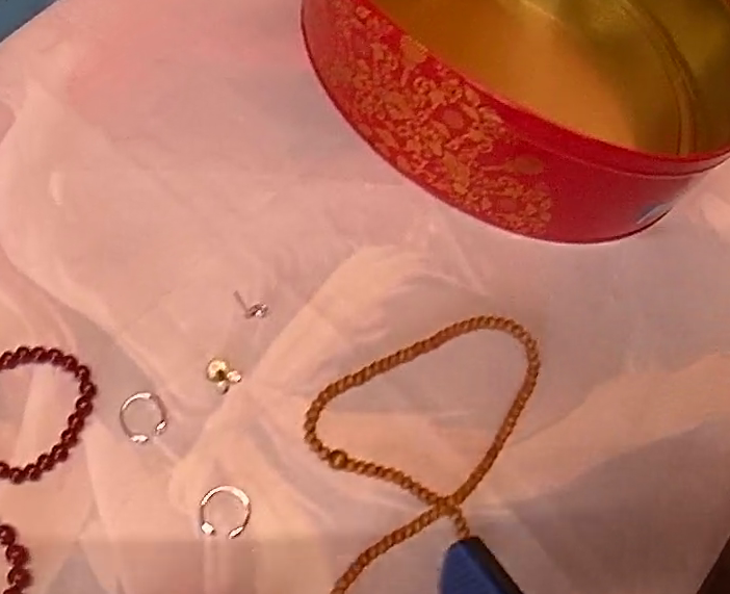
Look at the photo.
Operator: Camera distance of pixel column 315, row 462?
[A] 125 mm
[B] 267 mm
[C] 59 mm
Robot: B
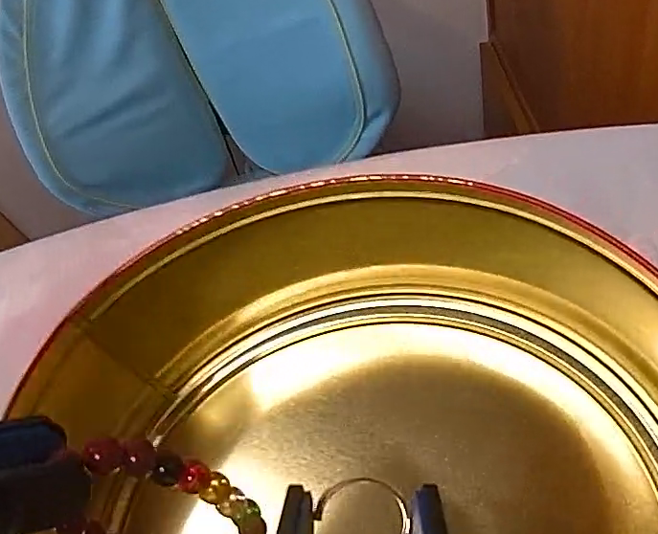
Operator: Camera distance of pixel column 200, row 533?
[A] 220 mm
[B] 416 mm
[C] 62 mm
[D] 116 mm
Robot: A
